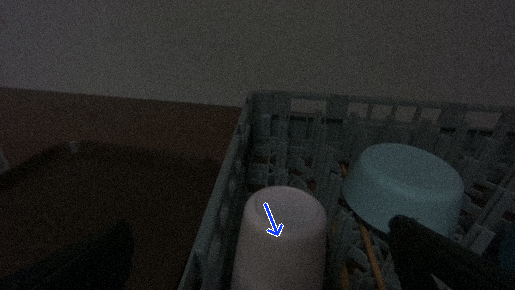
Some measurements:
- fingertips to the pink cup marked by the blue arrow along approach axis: 0.047m
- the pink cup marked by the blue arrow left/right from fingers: Right 0.013m
